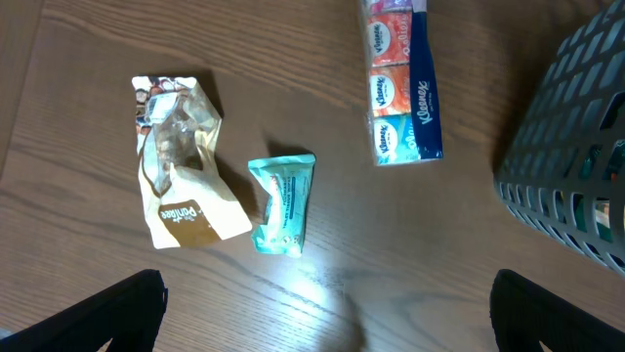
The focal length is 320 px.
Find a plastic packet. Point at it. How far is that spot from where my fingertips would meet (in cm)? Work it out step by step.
Where the fingertips would meet: at (311, 288), depth ≈ 9.5 cm
Plastic packet: at (402, 115), depth ≈ 34.0 cm
Ahead = object depth − fingertip depth = 34.0 − 9.5 = 24.5 cm
Right of the fingertips ≈ 9.6 cm
Down from the fingertips ≈ -9.8 cm
Distance = √(ahead² + right² + down²) = √(24.5² + 9.6² + (-9.8)²) = 28.1 cm
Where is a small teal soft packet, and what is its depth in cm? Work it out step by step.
Position in the image: (283, 172)
Edges: (281, 156), (281, 253)
Apparent span = 253 − 156 = 97 px
Physical span ≈ 11.8 cm
Depth = focal length × physical span / apparent span = 320 × 11.8 / 97 = 38.9 cm
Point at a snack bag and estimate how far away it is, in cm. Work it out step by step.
Position in the image: (193, 213)
Edges: (157, 78), (204, 244)
Apparent span = √((204 − 157)² + (244 − 78)²) = 173 px
Physical span ≈ 22.5 cm
Depth = focal length × physical span / apparent span = 320 × 22.5 / 173 = 41.6 cm
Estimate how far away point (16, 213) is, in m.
0.459
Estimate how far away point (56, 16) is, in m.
0.440
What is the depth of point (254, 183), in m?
0.420
